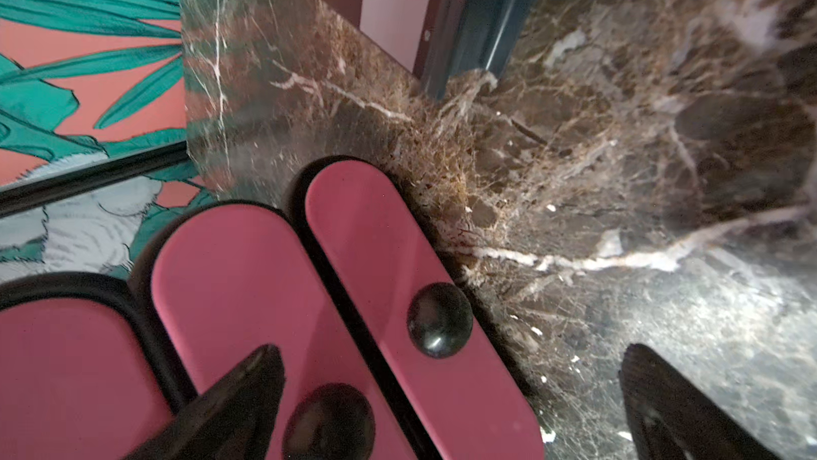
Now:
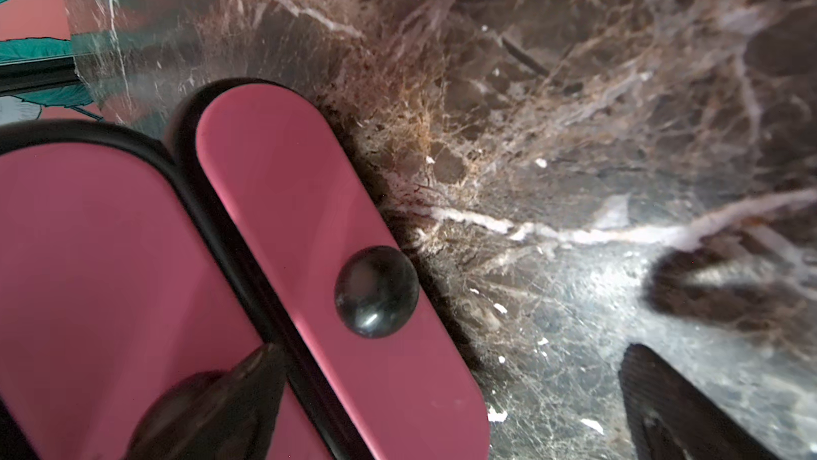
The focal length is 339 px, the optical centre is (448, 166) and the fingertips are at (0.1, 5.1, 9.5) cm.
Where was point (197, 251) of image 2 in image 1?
[318, 288]
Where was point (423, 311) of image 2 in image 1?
[478, 338]
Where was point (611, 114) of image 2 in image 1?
[595, 169]
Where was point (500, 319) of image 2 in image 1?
[537, 341]
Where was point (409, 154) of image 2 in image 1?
[452, 205]
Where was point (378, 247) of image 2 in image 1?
[438, 283]
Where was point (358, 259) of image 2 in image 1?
[423, 293]
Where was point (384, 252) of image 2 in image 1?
[443, 287]
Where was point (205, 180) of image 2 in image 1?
[311, 235]
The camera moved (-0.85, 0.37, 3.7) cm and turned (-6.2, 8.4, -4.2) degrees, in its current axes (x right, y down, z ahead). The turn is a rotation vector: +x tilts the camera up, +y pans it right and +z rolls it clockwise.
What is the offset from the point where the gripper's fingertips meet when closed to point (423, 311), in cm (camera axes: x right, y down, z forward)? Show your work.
In image 1: (478, 338)
Lens distortion: small, but non-square pixels can throw off triangulation
Depth ≈ 14.7 cm
Right of the camera ≈ -1.1 cm
Down from the camera ≈ 5.8 cm
From the fingertips = (right, down, depth) - fingertips = (-1.1, 5.8, 14.7) - (0.1, 5.1, 9.5) = (-1.2, 0.7, 5.2) cm
Would closing now pinch that exact spot? no
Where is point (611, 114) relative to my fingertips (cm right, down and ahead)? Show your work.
In image 1: (595, 169)
Lens distortion: small
With the camera's turn undone = (595, 169) rotated by (6.2, -8.4, 4.2) degrees = (540, 141)
Disparity in x = 540 - 611 = -71 px
Pixels from centre = 540 - 448 = 92 px
Depth = (focal length × move right - pixels from centre × move ahead) / disparity = (339 × (-0.85) - 92 × 3.7) / (-71) = (-288.15 - 340.4) / (-71) = -628.55 / (-71) = 8.9 cm
Right of the camera = (x - centre x) × depth / focal length = (611 - 448) × 8.9 / 339 = 4.3 cm
Down from the camera = (y - centre y) × depth / focal length = (114 - 166) × 8.9 / 339 = -1.4 cm
From the fingertips = (right, down, depth) - fingertips = (4.3, -1.4, 8.9) - (0.1, 5.1, 9.5) = (4.2, -6.5, -0.6) cm
Would closing now pinch that exact spot? no
